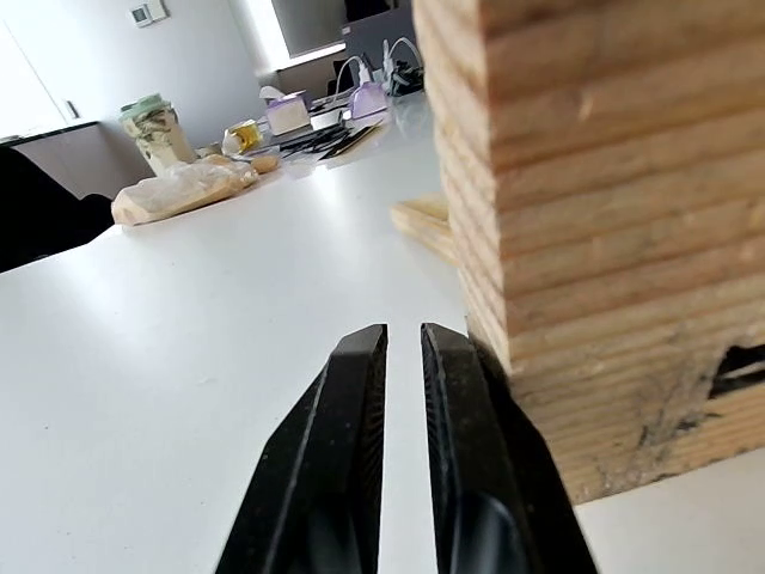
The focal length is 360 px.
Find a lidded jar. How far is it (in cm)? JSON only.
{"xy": [154, 124], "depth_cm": 58.2}
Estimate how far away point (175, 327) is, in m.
0.26
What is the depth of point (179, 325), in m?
0.26
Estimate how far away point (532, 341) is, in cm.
6.4
